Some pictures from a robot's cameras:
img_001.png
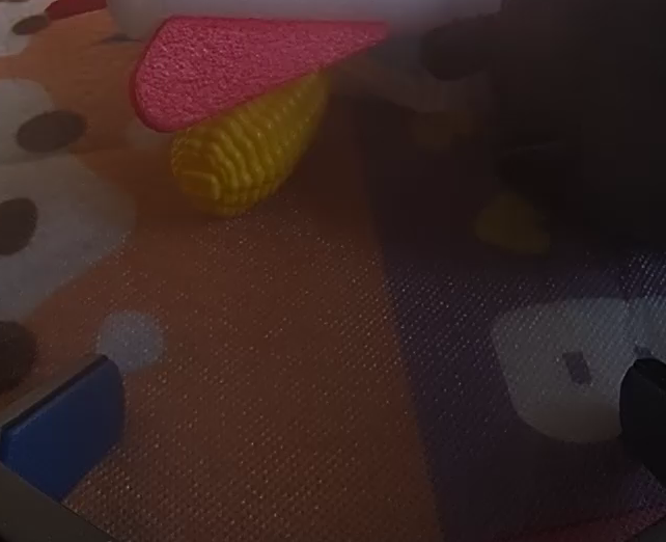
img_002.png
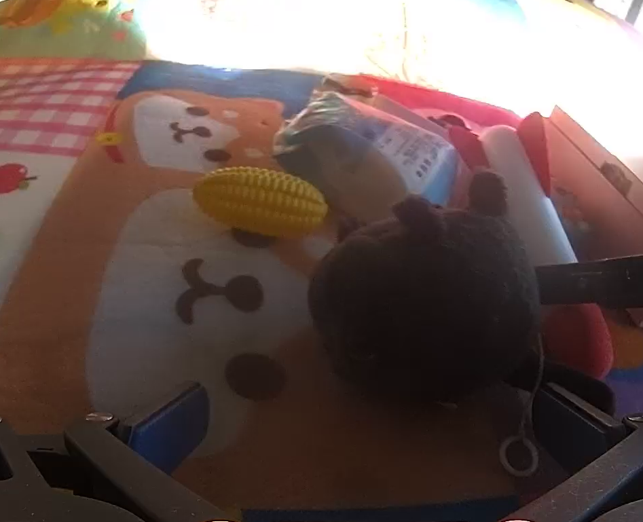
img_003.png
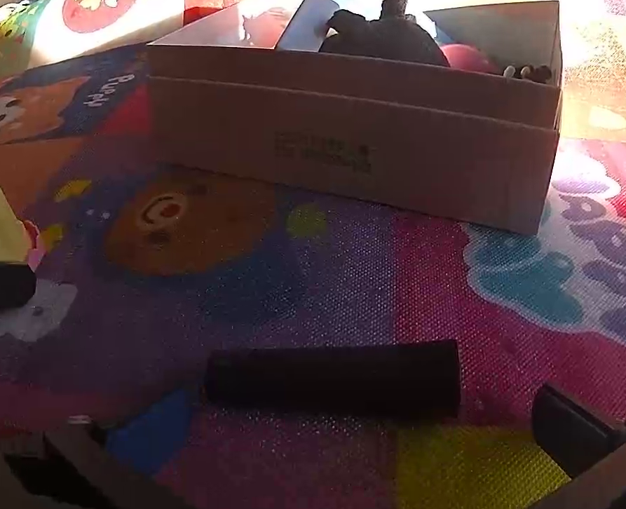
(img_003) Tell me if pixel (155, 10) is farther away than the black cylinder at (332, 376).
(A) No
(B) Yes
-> B
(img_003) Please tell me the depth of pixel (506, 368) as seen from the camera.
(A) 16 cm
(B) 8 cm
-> A
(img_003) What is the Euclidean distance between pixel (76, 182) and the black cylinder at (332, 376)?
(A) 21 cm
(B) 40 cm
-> A
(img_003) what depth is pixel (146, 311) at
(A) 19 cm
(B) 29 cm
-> A
